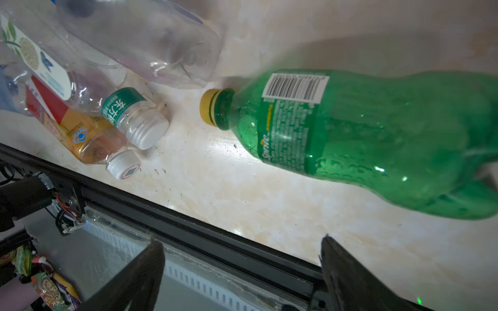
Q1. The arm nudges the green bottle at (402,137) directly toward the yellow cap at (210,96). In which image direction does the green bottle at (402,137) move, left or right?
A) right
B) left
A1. B

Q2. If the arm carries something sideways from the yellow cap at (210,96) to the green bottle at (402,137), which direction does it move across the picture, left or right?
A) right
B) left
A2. A

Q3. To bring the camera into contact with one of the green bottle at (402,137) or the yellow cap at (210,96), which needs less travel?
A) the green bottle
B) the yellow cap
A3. A

